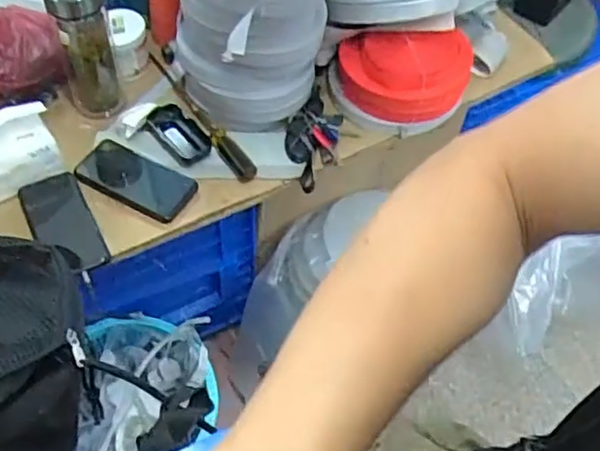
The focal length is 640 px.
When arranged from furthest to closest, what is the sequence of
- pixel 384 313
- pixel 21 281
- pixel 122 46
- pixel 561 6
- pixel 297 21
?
pixel 561 6 > pixel 122 46 > pixel 297 21 > pixel 21 281 > pixel 384 313

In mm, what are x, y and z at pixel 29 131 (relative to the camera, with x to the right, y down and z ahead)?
(-348, -121, 803)

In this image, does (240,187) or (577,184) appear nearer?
(577,184)

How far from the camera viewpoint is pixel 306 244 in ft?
3.399

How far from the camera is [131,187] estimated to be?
1.065 m

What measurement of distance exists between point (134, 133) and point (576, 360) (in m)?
0.948

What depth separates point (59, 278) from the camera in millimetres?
443

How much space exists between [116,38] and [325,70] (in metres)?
0.313

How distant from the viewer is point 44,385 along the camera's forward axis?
39.7 cm

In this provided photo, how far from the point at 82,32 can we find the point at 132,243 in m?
0.290

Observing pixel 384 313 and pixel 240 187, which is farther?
pixel 240 187

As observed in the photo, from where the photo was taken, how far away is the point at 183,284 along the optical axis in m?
1.008

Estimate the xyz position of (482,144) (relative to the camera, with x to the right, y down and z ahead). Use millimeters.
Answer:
(100, -45, 360)

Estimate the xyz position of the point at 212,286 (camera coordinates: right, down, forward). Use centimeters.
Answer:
(-14.6, 10.0, 105.9)

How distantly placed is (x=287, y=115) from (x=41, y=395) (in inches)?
23.92

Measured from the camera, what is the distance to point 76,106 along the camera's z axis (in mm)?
924

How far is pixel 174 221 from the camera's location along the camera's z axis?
82.1 centimetres

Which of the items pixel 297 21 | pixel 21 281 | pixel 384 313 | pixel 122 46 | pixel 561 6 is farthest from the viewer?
pixel 561 6

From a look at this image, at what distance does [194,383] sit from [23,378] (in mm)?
585

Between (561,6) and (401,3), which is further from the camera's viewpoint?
(561,6)

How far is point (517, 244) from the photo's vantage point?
1.104 ft

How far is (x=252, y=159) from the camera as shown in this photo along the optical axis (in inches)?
33.83

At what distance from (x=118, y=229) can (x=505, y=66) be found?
61.3cm
